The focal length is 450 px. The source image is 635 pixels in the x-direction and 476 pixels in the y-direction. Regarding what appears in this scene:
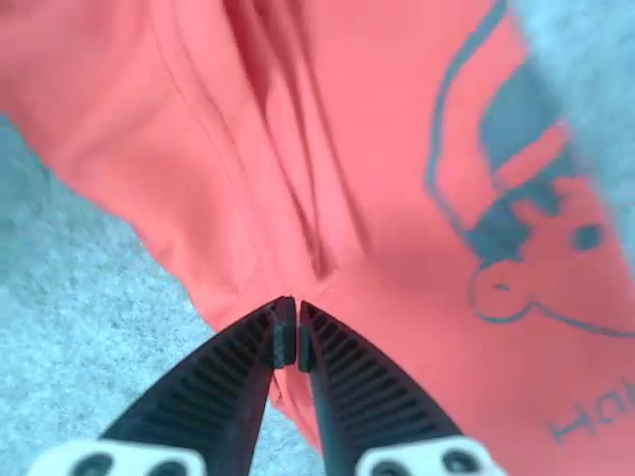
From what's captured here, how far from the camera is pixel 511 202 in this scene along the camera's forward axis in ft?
0.518

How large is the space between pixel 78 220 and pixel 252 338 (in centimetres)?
9.2

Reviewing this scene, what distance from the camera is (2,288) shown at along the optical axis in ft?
0.565

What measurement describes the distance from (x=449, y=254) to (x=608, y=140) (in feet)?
0.209

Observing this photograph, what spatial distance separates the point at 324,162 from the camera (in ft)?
0.479

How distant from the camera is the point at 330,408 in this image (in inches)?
3.52

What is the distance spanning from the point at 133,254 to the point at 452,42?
13.2 centimetres

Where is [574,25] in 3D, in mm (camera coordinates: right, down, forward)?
(74, -64, 134)

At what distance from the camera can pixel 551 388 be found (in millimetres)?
178

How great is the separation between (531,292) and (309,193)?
0.299ft

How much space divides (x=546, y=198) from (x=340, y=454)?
11.9cm

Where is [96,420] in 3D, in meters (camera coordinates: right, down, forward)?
(-0.103, 0.082, 0.200)

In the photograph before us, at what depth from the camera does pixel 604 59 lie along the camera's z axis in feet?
0.454

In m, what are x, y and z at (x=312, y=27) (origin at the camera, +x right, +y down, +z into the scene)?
(-0.005, -0.063, 0.134)

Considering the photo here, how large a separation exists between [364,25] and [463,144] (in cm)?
5.0

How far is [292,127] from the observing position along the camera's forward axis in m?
0.140

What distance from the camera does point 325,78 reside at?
0.138 m

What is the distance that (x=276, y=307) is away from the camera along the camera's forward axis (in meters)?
0.125

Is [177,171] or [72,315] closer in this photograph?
[177,171]

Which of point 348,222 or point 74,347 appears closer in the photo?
point 348,222

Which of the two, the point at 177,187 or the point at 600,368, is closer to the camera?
the point at 177,187
